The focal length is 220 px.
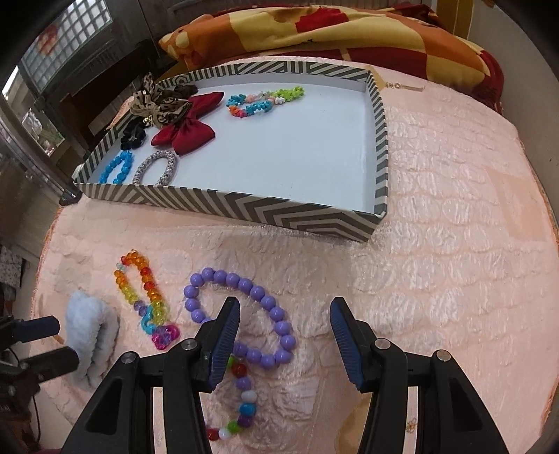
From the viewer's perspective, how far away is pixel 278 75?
0.722ft

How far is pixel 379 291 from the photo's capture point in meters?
0.127

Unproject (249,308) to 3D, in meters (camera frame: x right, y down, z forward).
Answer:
(-0.020, 0.038, 0.130)

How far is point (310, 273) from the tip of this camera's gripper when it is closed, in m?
0.027

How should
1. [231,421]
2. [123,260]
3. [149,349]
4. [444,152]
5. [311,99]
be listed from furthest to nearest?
[311,99], [444,152], [123,260], [149,349], [231,421]

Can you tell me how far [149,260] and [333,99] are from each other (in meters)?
0.256

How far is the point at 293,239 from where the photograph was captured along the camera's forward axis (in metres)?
0.145

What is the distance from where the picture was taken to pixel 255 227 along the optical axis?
0.491 ft

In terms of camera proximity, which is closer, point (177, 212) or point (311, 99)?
point (177, 212)

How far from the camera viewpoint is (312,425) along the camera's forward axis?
0.098 metres

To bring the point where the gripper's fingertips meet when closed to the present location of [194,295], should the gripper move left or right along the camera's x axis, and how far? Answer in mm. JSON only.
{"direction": "left", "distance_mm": 60}

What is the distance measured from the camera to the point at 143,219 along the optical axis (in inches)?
6.50

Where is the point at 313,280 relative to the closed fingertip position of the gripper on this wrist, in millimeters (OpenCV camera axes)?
(19, -16, 4)

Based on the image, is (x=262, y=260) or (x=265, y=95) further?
(x=265, y=95)

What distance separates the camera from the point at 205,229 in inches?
6.04

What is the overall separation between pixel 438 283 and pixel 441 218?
0.057m

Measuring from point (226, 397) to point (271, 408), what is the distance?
0.095 ft

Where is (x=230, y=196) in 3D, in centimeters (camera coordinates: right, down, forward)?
(-3.0, -3.0, 12.1)

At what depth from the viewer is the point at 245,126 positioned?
195 millimetres

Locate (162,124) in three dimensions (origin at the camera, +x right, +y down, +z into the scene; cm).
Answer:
(-14.7, -15.3, 20.5)

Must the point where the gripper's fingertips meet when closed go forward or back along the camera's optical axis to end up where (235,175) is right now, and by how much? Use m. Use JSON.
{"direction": "forward", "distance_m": 0.041}

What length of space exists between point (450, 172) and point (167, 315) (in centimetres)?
28.2

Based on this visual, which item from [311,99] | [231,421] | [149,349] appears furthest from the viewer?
[311,99]

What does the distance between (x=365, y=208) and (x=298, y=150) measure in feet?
0.257

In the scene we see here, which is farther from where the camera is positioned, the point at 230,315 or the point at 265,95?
the point at 265,95

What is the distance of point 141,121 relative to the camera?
8.71 inches

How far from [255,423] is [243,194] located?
0.460 feet
